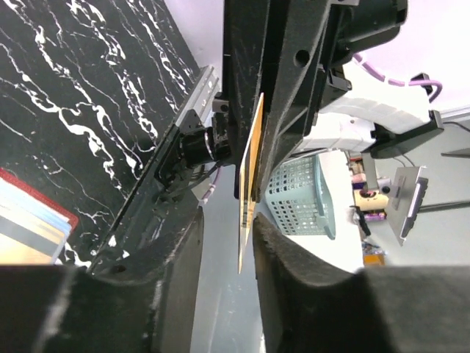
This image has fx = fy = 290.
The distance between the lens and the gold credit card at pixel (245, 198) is 14.7 centimetres.
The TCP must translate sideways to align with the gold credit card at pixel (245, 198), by 1.0 centimetres right.
